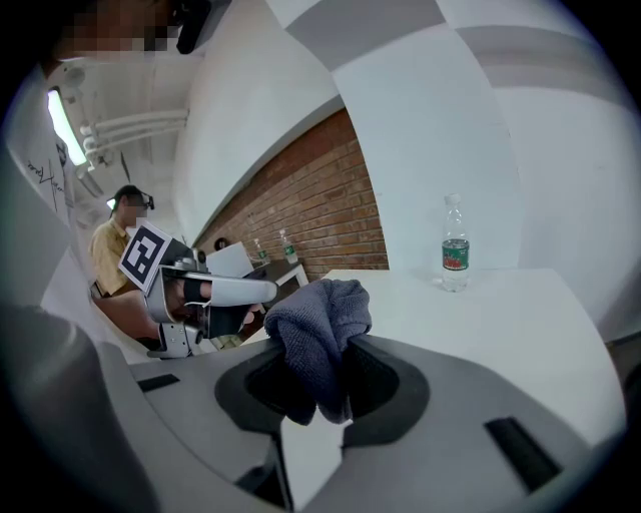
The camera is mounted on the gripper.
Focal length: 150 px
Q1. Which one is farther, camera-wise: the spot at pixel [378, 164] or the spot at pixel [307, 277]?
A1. the spot at pixel [307, 277]

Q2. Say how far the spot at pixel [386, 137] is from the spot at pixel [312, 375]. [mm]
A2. 510 mm

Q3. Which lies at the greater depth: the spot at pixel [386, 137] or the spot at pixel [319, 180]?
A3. the spot at pixel [319, 180]

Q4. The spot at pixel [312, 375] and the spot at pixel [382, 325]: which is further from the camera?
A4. the spot at pixel [382, 325]

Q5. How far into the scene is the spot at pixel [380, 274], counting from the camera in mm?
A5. 505 mm

